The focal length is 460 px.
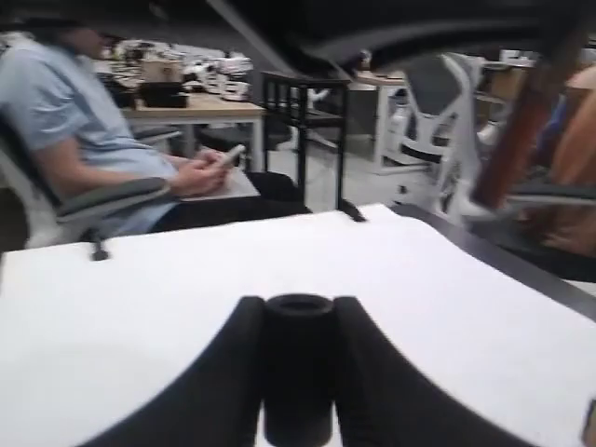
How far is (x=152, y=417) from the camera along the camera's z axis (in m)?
0.067

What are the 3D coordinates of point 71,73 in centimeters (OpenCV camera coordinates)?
(-57.8, -33.2, 117.3)

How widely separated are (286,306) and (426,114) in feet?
9.210

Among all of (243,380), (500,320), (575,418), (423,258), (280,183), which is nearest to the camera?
(243,380)

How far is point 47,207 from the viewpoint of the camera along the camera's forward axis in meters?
1.200

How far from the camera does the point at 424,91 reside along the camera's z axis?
2713 millimetres

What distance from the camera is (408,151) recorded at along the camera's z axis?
2937 millimetres

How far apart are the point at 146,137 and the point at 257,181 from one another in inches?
17.32

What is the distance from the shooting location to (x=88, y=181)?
3.816 feet

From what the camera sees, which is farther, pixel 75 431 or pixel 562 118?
pixel 562 118

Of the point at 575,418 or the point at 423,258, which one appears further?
the point at 423,258

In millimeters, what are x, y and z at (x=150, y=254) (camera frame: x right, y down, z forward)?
(-199, 69, 616)

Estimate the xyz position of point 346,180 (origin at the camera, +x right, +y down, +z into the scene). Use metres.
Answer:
(0.384, -0.181, 3.590)

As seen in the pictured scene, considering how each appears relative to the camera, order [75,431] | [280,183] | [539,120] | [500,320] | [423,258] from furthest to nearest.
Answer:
[280,183], [423,258], [500,320], [75,431], [539,120]

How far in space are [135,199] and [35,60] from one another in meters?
0.404

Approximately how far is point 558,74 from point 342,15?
0.054 m

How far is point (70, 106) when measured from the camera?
1156 mm

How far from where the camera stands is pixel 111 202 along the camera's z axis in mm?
1090

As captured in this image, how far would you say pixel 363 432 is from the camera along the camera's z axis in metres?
0.077

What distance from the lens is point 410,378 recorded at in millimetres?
79

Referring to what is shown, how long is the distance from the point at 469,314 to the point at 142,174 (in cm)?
100.0

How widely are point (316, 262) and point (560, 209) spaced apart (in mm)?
1142

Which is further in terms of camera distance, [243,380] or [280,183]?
[280,183]
